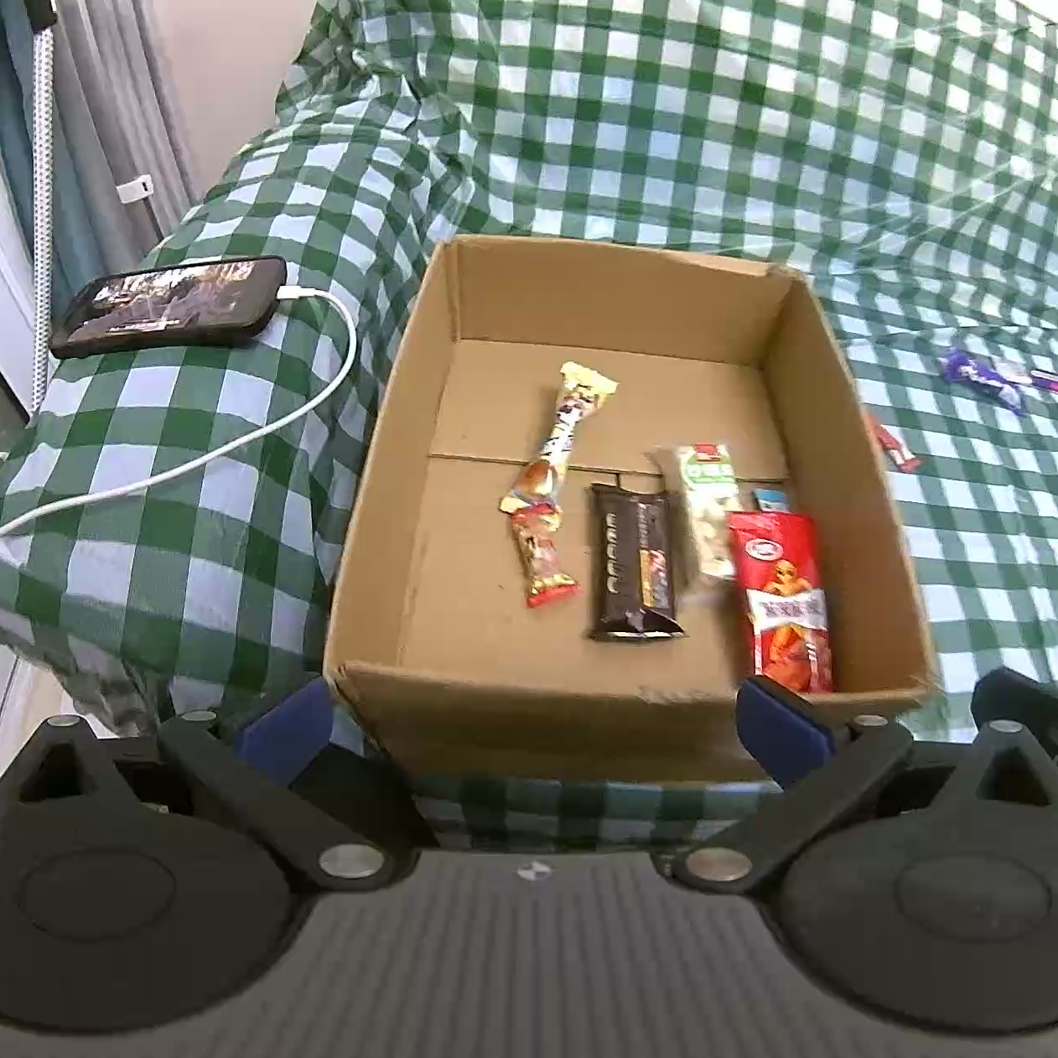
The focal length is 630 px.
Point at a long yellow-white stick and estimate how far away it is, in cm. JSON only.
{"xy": [565, 430], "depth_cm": 40.3}
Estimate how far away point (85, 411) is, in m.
0.272
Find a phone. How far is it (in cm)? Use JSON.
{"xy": [171, 304], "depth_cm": 31.3}
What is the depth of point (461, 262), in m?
0.438
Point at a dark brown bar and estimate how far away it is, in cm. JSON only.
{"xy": [634, 568], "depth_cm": 36.6}
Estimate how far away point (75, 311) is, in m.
0.308
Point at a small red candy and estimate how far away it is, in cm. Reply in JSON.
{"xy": [544, 556], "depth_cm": 37.5}
